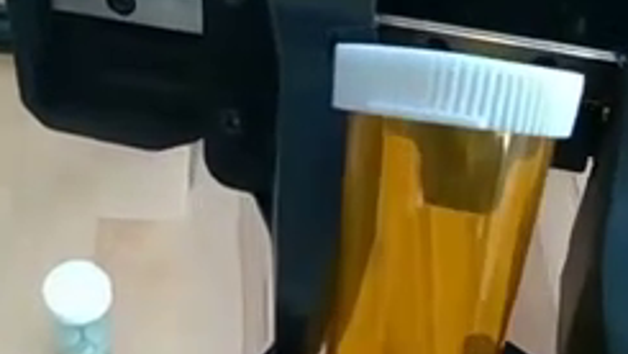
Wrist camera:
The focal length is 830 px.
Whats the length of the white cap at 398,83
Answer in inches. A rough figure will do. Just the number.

1

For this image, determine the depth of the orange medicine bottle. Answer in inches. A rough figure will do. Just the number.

3

